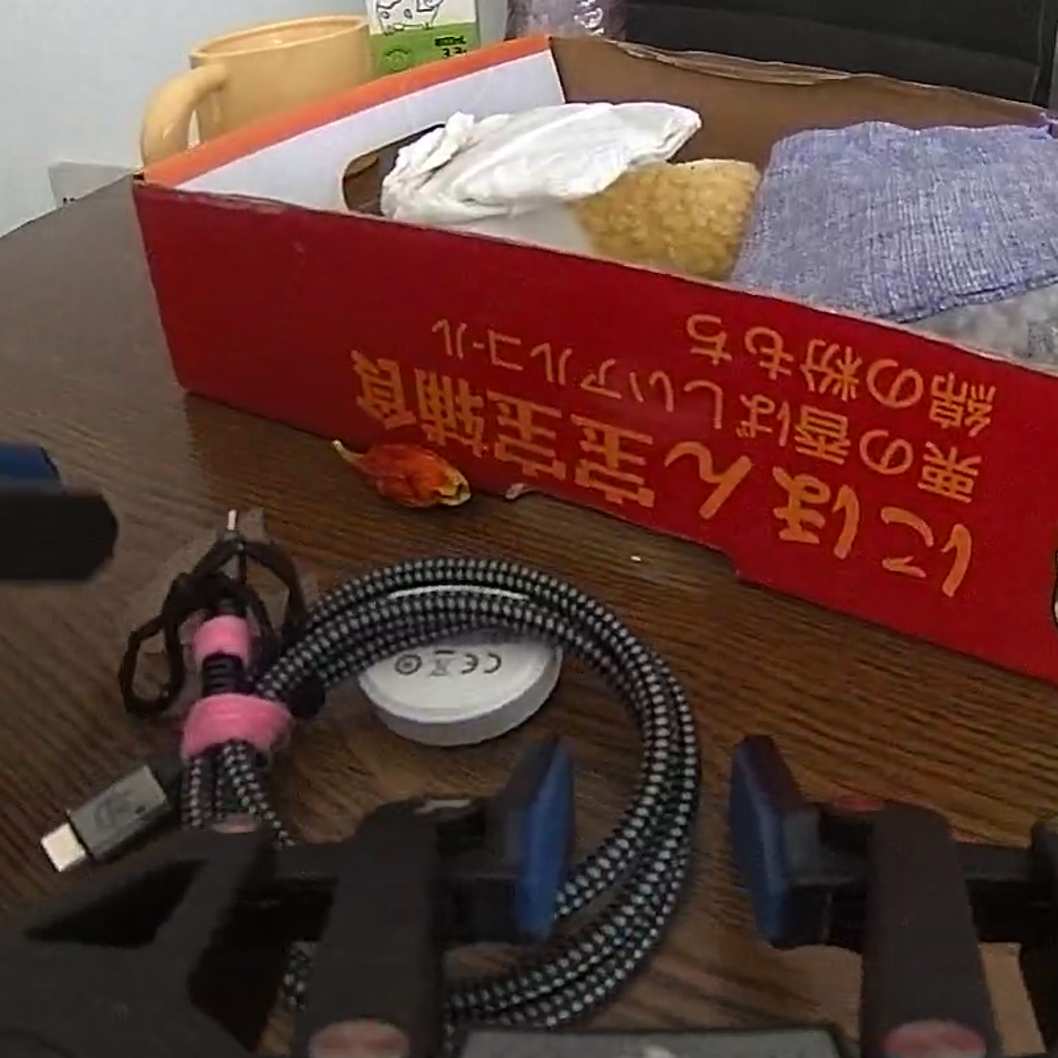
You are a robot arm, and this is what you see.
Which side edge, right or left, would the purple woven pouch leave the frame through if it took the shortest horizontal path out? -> right
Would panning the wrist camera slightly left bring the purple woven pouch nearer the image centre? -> no
